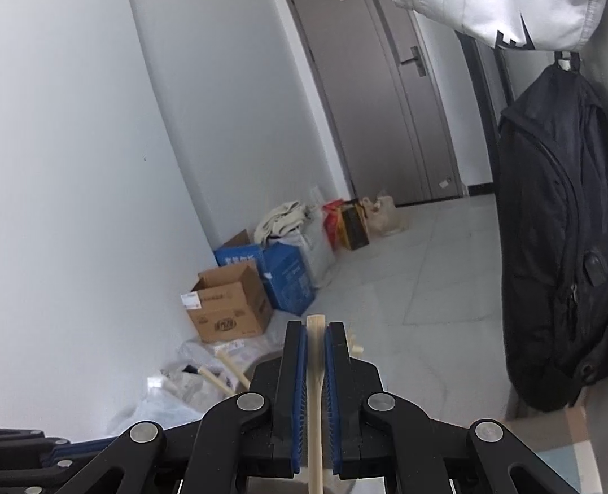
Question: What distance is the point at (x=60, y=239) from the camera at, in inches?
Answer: 32.4 inches

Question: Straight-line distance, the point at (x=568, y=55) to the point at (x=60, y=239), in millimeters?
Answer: 1167 millimeters

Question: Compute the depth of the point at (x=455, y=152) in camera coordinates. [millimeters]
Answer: 1981 millimeters

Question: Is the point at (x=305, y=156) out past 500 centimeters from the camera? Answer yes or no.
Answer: No

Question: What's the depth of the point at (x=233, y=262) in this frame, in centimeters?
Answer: 133.9 centimeters

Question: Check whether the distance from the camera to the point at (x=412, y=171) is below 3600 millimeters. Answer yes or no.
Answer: Yes

